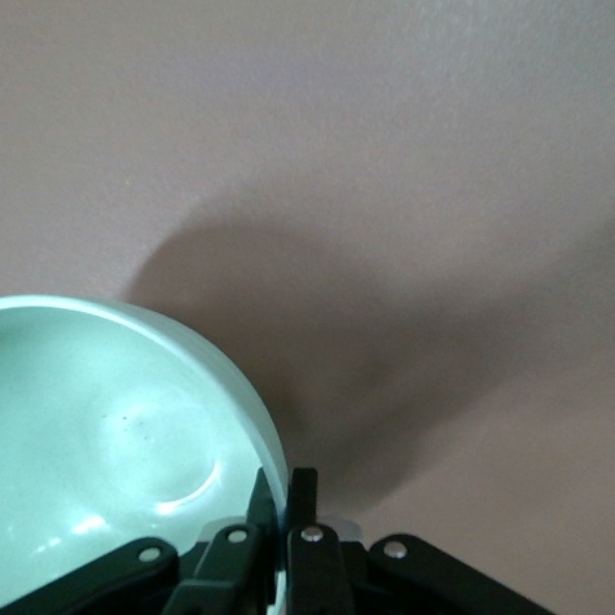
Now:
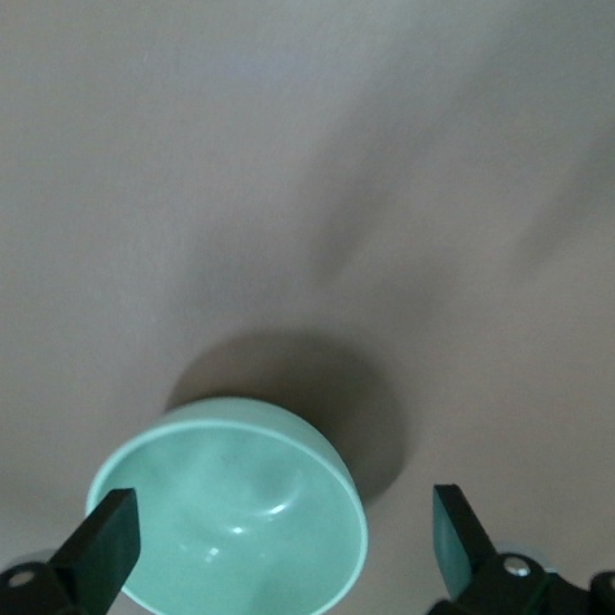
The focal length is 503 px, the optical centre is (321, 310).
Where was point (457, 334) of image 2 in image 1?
[521, 331]
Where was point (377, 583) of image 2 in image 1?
out of view
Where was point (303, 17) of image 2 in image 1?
out of view
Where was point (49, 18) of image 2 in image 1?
out of view
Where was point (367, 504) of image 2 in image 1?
hidden
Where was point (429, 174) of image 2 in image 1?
[556, 83]
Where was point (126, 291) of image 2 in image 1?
[107, 137]
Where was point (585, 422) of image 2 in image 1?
out of view
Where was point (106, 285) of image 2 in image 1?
[85, 121]
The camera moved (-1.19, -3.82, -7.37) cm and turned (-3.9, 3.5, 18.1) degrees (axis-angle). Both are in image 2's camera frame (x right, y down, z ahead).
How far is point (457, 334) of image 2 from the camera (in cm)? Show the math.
Match in image 1: (521, 331)
Lens distortion: small
Corrected for the turn = (521, 331) rotated by (3.9, -3.5, -18.1) degrees = (479, 240)
Disparity in y = 240 − 334 = -94 px
Pixels from centre = 240 − 310 = -70 px
Depth = (focal length × move down − pixels from centre × move ahead) / disparity = (503 × (-3.82) − (-70) × (-7.37)) / (-94) = (-1921.46 − 515.9) / (-94) = -2437.36 / (-94) = 25.9 cm
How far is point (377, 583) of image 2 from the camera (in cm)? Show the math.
Match in image 1: out of view, so can't triangulate
Estimated depth ≈ 32.0 cm
